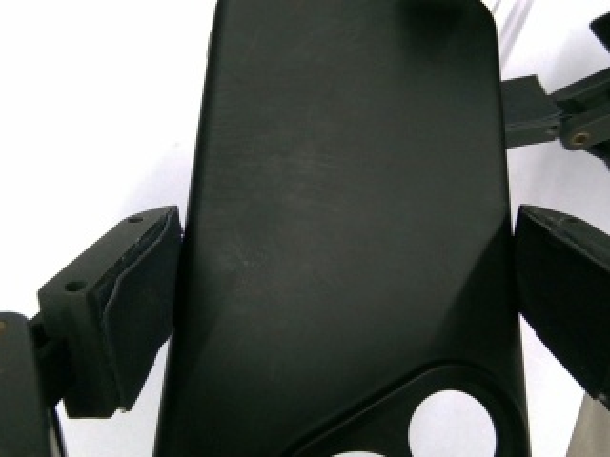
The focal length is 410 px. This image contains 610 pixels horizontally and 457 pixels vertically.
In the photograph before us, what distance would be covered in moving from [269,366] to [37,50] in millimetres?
239

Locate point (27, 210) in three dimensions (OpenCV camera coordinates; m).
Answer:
(-0.135, -0.009, 0.204)

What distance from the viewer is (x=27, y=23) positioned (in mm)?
232

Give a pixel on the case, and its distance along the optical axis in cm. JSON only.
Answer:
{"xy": [345, 208], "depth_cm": 8.8}

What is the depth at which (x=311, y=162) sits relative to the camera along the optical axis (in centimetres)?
9.0

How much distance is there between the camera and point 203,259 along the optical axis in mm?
85

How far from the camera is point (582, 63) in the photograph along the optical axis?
0.937ft

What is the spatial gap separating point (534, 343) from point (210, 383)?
208mm

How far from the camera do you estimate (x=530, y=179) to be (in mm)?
253

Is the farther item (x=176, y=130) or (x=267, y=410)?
(x=176, y=130)

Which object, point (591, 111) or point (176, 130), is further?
point (176, 130)

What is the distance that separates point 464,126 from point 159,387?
172 mm

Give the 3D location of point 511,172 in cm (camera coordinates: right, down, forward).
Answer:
(12.9, -3.5, 25.2)

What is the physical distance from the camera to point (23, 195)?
20.6cm

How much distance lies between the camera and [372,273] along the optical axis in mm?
85

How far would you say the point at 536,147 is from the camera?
10.27 inches

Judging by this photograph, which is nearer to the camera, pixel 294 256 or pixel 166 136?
pixel 294 256

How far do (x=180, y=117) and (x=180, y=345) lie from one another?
17.7 cm
